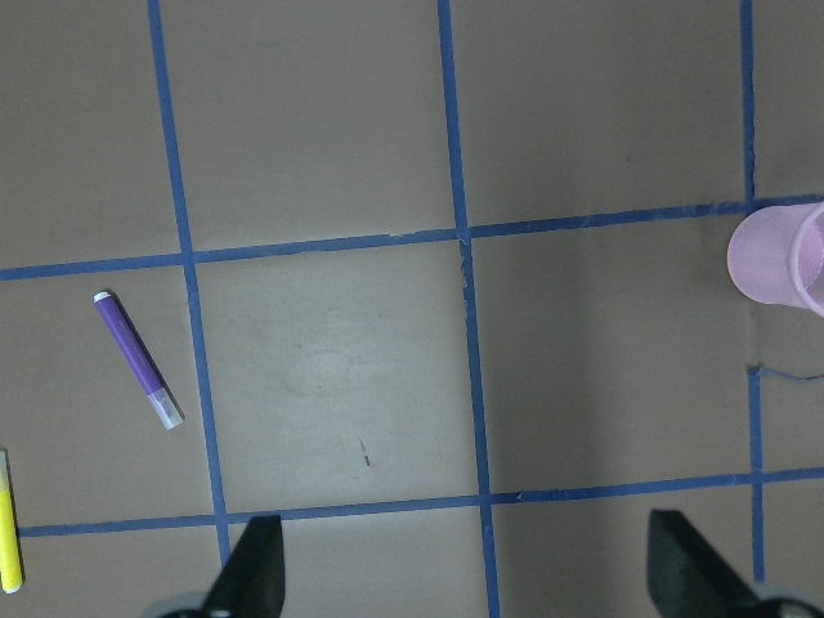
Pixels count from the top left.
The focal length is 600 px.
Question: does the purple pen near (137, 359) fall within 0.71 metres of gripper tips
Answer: yes

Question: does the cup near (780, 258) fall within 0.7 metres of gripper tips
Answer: yes

